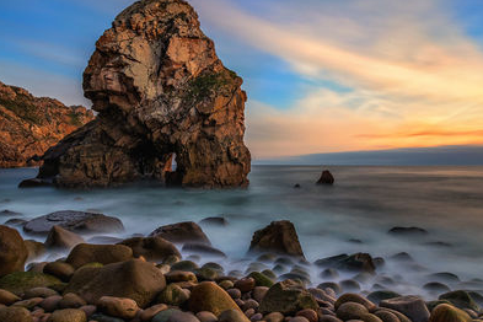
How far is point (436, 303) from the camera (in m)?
3.867
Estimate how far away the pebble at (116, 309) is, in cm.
266.1
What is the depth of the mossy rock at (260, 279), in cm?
390.9
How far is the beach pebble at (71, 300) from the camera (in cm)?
285.0
